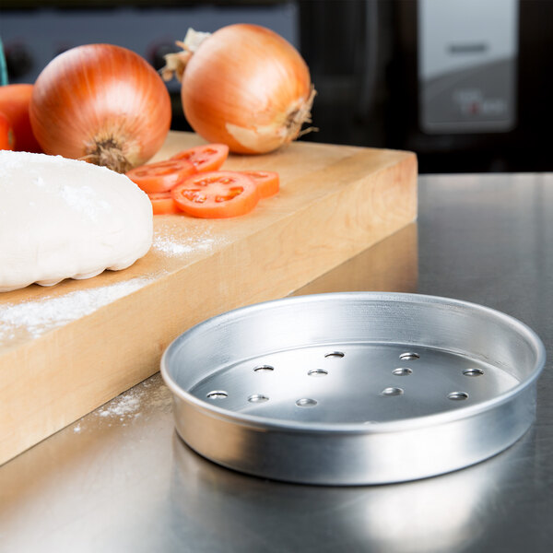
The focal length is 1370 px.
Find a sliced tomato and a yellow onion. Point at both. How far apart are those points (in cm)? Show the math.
Sliced tomato: pixel (217, 194), depth ≈ 81.8 cm
Yellow onion: pixel (243, 87), depth ≈ 92.6 cm
Gap in the image plane ≈ 8.0 cm
Depth gap = 92.6 - 81.8 = 10.8 cm
Distance = sqrt(gap in the image plane^2 + depth gap^2) = sqrt(8.0^2 + 10.8^2) = 13.4 cm
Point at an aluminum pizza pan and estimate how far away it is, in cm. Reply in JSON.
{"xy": [355, 386], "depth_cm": 64.7}
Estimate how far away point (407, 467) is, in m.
0.573
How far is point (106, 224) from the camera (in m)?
0.699
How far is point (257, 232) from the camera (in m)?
0.774
